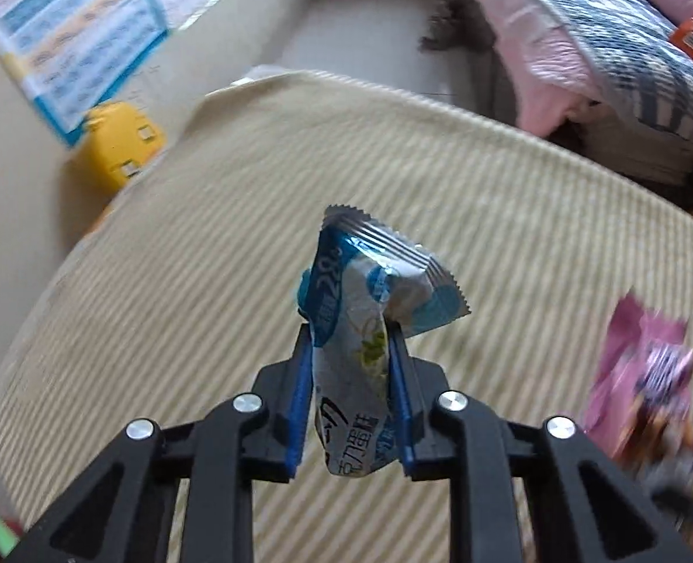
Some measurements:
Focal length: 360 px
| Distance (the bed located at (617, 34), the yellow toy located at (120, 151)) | 0.756 m |
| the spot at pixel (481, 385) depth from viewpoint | 0.147 m |
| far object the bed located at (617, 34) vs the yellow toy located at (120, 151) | the yellow toy |
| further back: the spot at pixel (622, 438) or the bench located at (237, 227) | the bench located at (237, 227) |
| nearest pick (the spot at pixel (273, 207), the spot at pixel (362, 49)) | the spot at pixel (273, 207) |
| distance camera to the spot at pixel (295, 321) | 0.175 m |
